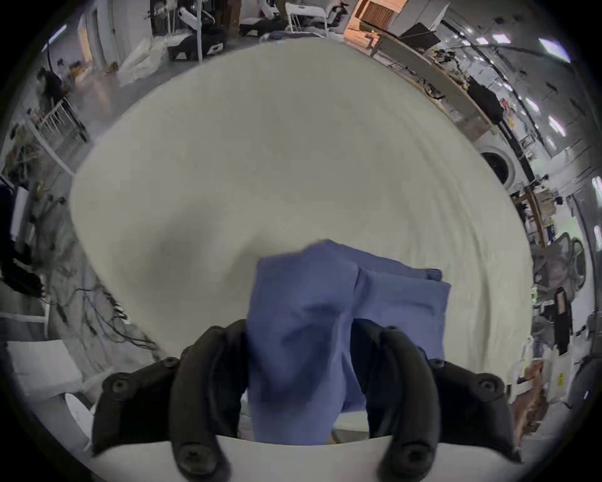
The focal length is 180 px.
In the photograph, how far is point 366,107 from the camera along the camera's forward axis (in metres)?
0.273

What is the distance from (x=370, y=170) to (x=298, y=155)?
0.340 feet

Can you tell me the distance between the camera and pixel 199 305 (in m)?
0.150

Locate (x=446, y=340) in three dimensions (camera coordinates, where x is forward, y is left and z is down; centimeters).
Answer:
(19.5, -23.3, 15.9)

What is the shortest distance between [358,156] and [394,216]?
0.099 metres

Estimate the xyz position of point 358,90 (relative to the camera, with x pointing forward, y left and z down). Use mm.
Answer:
(290, -127, -335)

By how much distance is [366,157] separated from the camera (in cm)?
23.2

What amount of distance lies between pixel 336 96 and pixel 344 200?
0.757ft

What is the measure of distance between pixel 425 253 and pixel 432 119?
19.64 inches

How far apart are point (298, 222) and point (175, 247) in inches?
5.32

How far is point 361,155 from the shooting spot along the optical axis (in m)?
0.231

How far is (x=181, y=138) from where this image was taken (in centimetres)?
17.6

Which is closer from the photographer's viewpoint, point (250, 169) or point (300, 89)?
point (250, 169)

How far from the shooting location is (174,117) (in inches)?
7.10

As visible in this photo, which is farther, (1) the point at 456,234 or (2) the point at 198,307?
(1) the point at 456,234

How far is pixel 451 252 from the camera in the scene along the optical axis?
0.770 feet

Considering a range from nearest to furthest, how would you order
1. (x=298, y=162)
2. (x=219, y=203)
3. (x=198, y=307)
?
(x=198, y=307) → (x=219, y=203) → (x=298, y=162)

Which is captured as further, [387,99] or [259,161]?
[387,99]

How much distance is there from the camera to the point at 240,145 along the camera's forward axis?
19.2cm

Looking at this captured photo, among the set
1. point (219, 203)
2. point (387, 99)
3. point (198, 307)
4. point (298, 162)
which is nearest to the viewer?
point (198, 307)

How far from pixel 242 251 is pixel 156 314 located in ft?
0.383

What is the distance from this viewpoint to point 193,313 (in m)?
0.146

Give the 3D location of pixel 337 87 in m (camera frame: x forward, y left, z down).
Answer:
(0.273, -0.074, -0.318)
